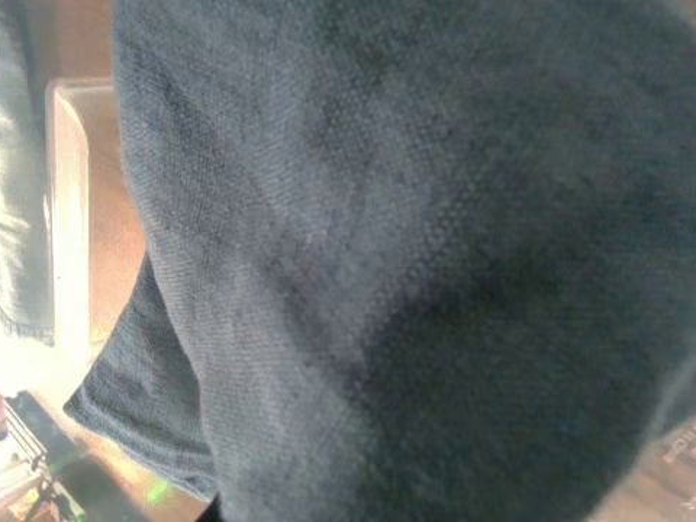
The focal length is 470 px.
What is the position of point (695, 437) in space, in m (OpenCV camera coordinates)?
(0.102, 0.052, 0.149)

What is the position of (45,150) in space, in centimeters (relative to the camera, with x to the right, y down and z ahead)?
(-21.1, -7.7, 30.7)

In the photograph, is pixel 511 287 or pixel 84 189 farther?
pixel 84 189

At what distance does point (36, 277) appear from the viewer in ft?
1.104

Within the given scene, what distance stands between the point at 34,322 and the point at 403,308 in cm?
38.6

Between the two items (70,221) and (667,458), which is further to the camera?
(70,221)

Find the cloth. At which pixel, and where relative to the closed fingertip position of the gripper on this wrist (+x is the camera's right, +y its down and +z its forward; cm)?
[451, 261], offset (2.3, -3.4, -3.1)

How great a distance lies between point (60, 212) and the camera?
1.056 feet

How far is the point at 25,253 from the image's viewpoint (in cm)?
32.6

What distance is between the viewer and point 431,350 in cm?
6.4

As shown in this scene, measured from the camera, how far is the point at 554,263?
67 millimetres

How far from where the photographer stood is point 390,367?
0.063m

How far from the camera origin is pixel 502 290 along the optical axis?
6.6cm

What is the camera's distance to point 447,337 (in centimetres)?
6.4

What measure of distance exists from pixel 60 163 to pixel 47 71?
0.059 m

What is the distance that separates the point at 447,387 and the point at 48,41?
331 millimetres

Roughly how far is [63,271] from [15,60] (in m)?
0.153

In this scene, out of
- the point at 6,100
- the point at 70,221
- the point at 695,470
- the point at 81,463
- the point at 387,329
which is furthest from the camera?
the point at 81,463
